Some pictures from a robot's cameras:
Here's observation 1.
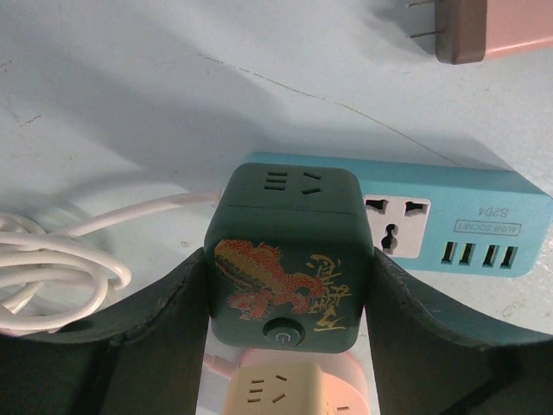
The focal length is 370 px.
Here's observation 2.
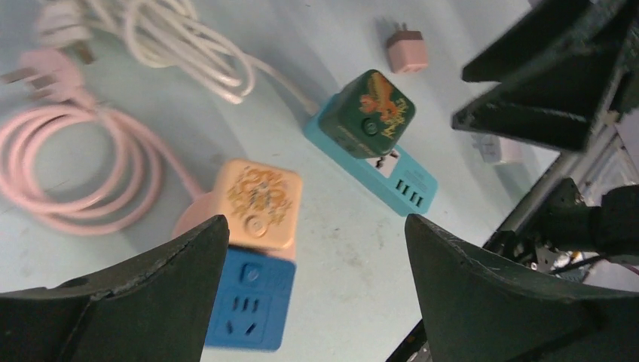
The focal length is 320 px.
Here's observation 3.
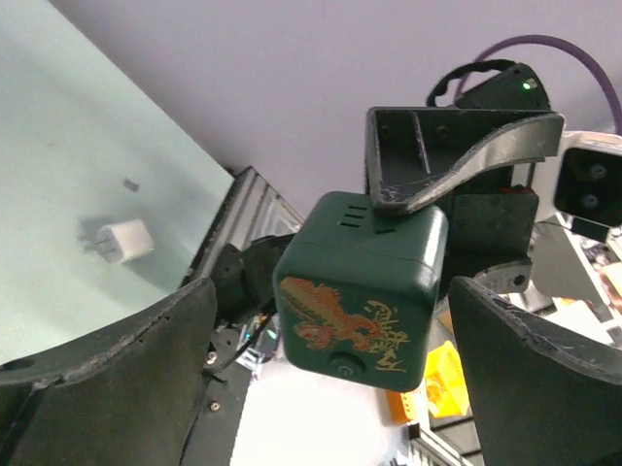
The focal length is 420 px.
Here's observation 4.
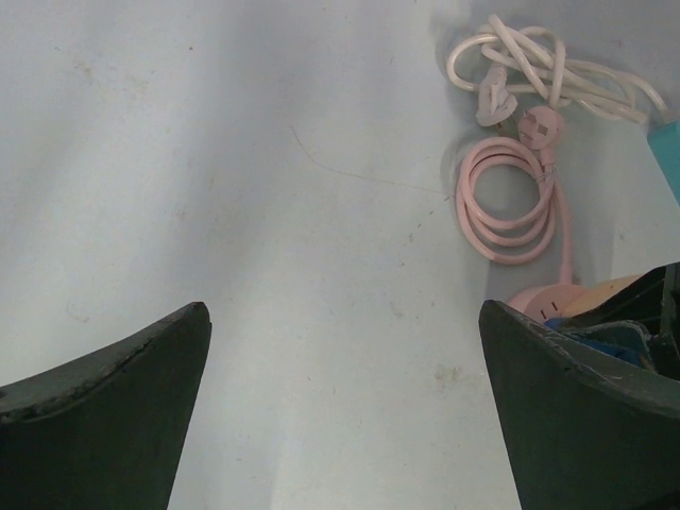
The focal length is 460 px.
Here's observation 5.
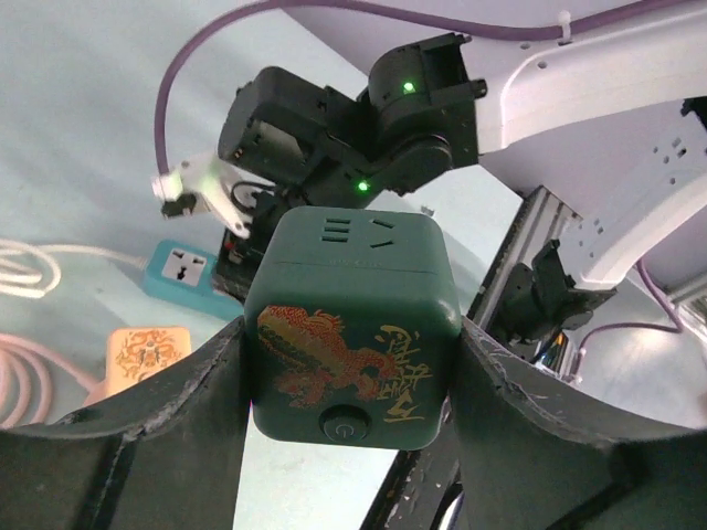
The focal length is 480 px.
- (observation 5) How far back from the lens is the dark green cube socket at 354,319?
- I'd estimate 11.8 centimeters.
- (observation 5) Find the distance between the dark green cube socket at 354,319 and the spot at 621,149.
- Roughly 76.9 centimeters in a straight line.
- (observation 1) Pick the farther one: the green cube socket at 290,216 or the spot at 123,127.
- Probably the spot at 123,127.
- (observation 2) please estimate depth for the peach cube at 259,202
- 21.7 centimeters or so.
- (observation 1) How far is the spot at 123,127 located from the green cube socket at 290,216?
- About 12.8 centimeters.
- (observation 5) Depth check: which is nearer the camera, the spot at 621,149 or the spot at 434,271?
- It's the spot at 434,271.
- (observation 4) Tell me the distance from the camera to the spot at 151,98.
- Its depth is about 33.2 centimeters.
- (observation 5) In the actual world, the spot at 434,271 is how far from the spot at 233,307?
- It comes to 36.0 centimeters.
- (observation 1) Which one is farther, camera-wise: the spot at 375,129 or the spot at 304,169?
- the spot at 375,129
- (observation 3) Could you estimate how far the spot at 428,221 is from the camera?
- Approximately 15.8 centimeters.
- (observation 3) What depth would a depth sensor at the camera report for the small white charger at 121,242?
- Roughly 46.8 centimeters.
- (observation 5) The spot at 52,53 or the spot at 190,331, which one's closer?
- The spot at 190,331 is nearer.
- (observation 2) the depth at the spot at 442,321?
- Roughly 10.3 centimeters from the viewpoint.
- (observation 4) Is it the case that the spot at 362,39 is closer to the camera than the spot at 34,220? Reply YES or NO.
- NO
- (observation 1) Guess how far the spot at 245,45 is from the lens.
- About 18.2 centimeters.
